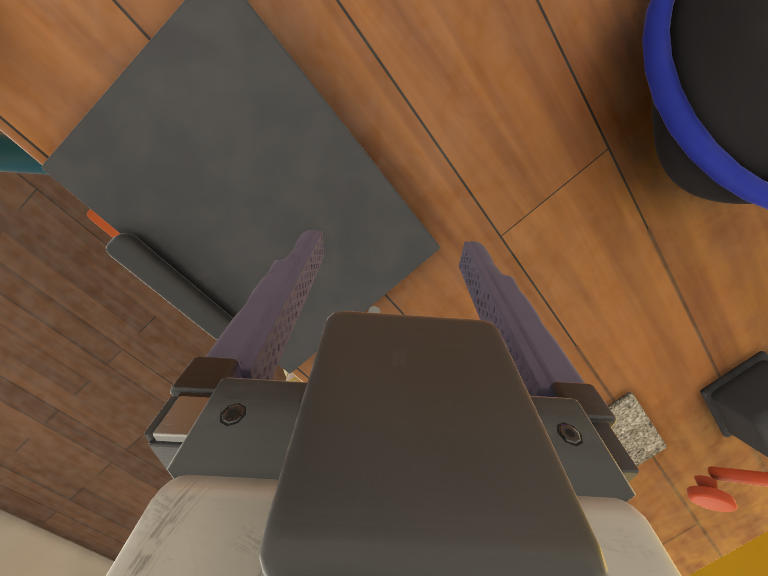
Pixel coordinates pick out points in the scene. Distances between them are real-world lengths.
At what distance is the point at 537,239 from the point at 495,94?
0.508ft

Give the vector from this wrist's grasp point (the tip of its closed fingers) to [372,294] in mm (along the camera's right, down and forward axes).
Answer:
(-16, 29, 114)

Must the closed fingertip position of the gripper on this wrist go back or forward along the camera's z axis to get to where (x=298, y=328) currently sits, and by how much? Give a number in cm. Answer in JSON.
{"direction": "forward", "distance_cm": 11.8}

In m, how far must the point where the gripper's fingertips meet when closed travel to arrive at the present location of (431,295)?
0.175

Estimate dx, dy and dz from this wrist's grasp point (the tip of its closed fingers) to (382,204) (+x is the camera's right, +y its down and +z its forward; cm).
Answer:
(-0.6, -5.2, 8.9)

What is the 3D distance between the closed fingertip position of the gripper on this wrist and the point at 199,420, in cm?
12.9

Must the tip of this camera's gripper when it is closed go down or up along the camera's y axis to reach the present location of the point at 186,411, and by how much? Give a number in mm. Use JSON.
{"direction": "down", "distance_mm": 51}

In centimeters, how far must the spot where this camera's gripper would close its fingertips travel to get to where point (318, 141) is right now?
13.3

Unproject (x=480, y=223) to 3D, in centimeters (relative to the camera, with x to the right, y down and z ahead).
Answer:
(10.5, -7.0, 31.1)

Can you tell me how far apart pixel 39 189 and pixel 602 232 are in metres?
1.482

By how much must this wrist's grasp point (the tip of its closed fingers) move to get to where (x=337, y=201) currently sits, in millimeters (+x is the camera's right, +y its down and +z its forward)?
(-46, -53, 84)

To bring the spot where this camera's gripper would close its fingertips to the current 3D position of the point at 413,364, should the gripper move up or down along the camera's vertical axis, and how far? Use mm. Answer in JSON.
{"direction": "down", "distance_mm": 34}

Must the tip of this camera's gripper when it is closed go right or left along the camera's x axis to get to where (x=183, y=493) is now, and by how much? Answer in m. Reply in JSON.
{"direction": "left", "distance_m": 0.036}

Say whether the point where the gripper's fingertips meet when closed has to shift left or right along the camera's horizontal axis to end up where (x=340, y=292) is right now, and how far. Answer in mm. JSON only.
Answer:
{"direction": "left", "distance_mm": 47}

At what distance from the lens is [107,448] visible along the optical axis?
1.220m

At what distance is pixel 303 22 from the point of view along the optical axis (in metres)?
0.242

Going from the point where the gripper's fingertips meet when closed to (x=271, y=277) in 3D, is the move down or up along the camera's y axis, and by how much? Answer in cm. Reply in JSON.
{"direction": "down", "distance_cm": 1.9}

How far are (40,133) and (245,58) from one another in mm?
202

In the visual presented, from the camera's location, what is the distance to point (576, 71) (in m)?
0.274

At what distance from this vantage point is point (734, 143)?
0.211 metres
